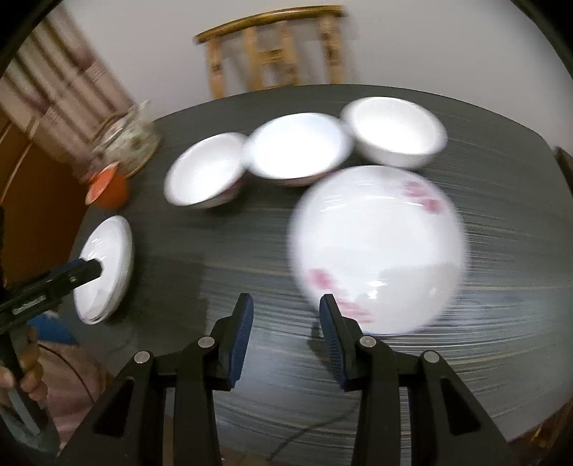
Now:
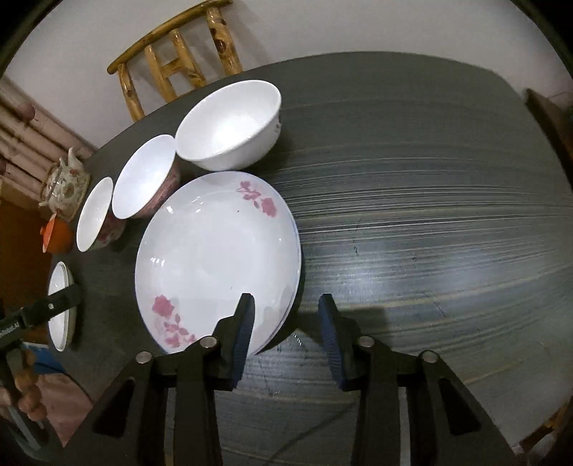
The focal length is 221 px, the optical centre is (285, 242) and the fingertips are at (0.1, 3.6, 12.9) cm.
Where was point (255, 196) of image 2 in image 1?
[420, 195]
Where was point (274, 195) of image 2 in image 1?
[437, 198]
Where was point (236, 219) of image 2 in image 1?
[398, 212]
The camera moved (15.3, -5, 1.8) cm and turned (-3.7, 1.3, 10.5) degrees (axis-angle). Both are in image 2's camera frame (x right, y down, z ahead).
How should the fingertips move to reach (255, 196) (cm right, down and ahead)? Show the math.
Same point in image 1: (420, 195)
Lens distortion: too large to triangulate
Depth by eye ≈ 18.4 cm
Right of the camera = (x - centre x) · depth / focal length = (255 - 285) · 18.4 / 221 = -2.5 cm
Down from the camera = (y - centre y) · depth / focal length = (196 - 242) · 18.4 / 221 = -3.8 cm
Offset = (right, down, depth) - fingertips = (-2.5, -3.8, 18.4) - (0.1, 3.6, 12.9) = (-2.6, -7.4, 5.5) cm
Between the fingers? no
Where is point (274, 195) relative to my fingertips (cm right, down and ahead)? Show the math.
Same point in image 1: (437, 198)
Lens distortion: too large to triangulate
Depth by eye ≈ 16.8 cm
Right of the camera = (x - centre x) · depth / focal length = (274 - 285) · 16.8 / 221 = -0.8 cm
Down from the camera = (y - centre y) · depth / focal length = (195 - 242) · 16.8 / 221 = -3.6 cm
Offset = (right, down, depth) - fingertips = (-0.8, -3.6, 16.8) - (0.1, 3.6, 12.9) = (-0.9, -7.2, 3.9) cm
Between the fingers? no
